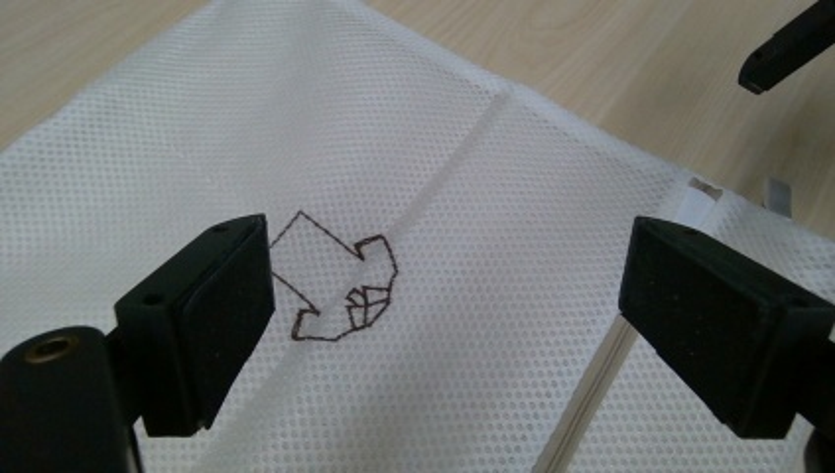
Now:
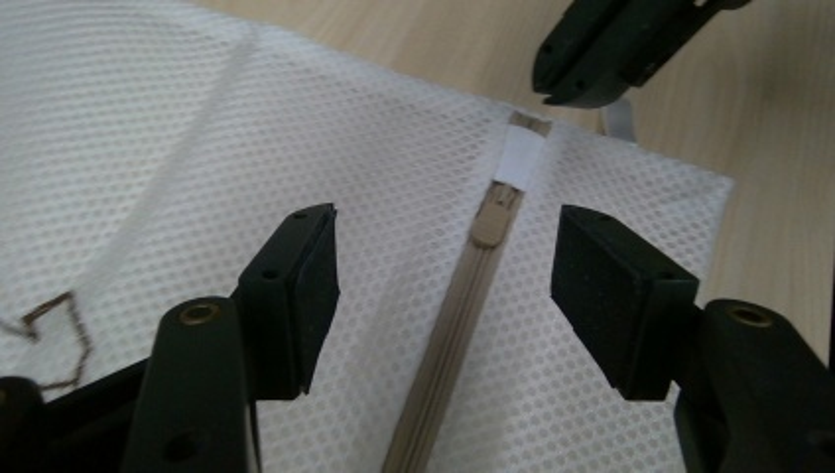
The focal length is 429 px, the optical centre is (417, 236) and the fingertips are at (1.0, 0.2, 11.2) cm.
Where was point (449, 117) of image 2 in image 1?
[643, 172]
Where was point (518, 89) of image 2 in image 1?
[696, 160]
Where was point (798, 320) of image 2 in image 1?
out of view
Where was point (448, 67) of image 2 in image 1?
[642, 134]
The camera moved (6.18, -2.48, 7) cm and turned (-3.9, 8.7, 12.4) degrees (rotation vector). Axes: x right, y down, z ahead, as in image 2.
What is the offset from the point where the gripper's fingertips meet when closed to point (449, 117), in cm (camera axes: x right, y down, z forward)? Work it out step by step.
Match in image 1: (643, 172)
Lens distortion: small
Corrected for the turn = (643, 172) rotated by (3.9, -8.7, -12.4) degrees = (548, 109)
Disparity in x = 548 - 449 = 99 px
Pixels from centre = 548 - 417 = 131 px
Depth = (focal length · move right - pixels from centre · move ahead) / disparity = (429 · 6.18 - 131 · 7) / 99 = (2651.22 - 917) / 99 = 1734.22 / 99 = 17.5 cm
Right of the camera = (x - centre x) · depth / focal length = (449 - 417) · 17.5 / 429 = 1.3 cm
Down from the camera = (y - centre y) · depth / focal length = (117 - 236) · 17.5 / 429 = -4.9 cm
From the fingertips = (right, down, depth) - fingertips = (1.3, -4.9, 17.5) - (1.0, 0.2, 11.2) = (0.3, -5.1, 6.3) cm
If I closed now, would that point be between the fingertips? no
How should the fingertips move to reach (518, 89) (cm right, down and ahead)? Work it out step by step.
Match in image 1: (696, 160)
Lens distortion: small
Corrected for the turn = (696, 160) rotated by (3.9, -8.7, -12.4) degrees = (592, 89)
Disparity in x = 592 - 518 = 74 px
Pixels from centre = 592 - 417 = 175 px
Depth = (focal length · move right - pixels from centre · move ahead) / disparity = (429 · 6.18 - 175 · 7) / 74 = (2651.22 - 1225) / 74 = 1426.22 / 74 = 19.3 cm
Right of the camera = (x - centre x) · depth / focal length = (518 - 417) · 19.3 / 429 = 4.5 cm
Down from the camera = (y - centre y) · depth / focal length = (89 - 236) · 19.3 / 429 = -6.6 cm
From the fingertips = (right, down, depth) - fingertips = (4.5, -6.6, 19.3) - (1.0, 0.2, 11.2) = (3.5, -6.8, 8.1) cm
If I closed now, would that point be between the fingertips? no
